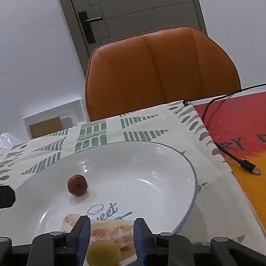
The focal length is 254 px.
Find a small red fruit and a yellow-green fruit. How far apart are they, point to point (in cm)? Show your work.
Small red fruit: at (77, 185), depth ≈ 30.5 cm
Yellow-green fruit: at (103, 255), depth ≈ 19.0 cm
Gap across the image ≈ 5.8 cm
Depth gap = 30.5 - 19.0 = 11.5 cm
Distance = sqrt(gap across the image^2 + depth gap^2) = sqrt(5.8^2 + 11.5^2) = 12.9 cm
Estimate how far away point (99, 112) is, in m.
0.718
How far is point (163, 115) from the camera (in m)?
0.478
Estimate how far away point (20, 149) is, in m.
0.557
